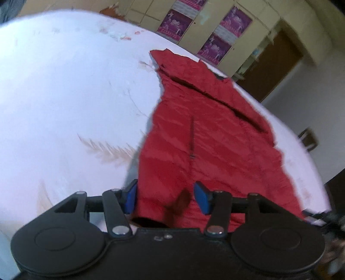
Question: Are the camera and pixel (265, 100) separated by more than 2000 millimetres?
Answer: Yep.

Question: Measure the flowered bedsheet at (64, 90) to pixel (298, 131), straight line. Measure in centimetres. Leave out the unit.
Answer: 312.8

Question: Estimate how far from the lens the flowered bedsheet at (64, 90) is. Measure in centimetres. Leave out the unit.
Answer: 18.2

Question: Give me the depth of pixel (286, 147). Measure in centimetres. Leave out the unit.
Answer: 61.9

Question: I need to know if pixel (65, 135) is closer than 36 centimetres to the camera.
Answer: Yep.

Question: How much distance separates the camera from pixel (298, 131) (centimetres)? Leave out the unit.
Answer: 211.8

